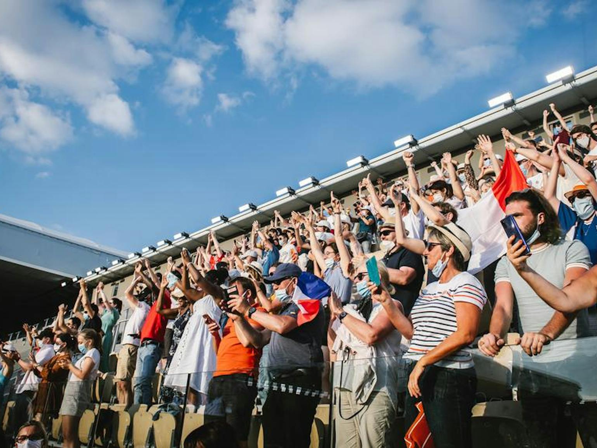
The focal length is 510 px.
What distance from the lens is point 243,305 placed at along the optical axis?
13.3 ft

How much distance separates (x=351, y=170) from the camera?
13.0 m

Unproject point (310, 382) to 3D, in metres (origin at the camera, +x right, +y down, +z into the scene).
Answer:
(0.08, 1.05, 3.39)

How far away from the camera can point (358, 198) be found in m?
12.4

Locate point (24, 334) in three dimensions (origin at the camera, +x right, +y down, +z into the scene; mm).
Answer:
(-12542, 5051, 23445)

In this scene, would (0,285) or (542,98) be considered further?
(0,285)

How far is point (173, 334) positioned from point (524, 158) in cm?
551

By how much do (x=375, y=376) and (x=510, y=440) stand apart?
0.83 m

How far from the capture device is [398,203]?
5927mm

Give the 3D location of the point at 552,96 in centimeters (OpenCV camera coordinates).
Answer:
(481, -241, 971)

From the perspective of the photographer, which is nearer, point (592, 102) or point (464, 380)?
point (464, 380)

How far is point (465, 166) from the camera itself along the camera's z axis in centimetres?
791

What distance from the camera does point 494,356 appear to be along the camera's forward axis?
263 cm

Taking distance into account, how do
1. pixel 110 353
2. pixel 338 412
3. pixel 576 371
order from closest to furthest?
1. pixel 576 371
2. pixel 338 412
3. pixel 110 353

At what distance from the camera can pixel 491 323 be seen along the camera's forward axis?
3.11 metres

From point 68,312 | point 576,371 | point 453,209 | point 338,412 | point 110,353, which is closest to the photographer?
point 576,371

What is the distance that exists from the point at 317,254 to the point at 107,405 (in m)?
3.01

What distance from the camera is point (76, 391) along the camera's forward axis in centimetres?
533

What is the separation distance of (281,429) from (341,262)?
2.58 m

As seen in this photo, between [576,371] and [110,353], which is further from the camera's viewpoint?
[110,353]

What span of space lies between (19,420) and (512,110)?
31.8 feet

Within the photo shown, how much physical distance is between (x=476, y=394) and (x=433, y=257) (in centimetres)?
101

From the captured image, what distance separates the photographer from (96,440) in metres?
4.84
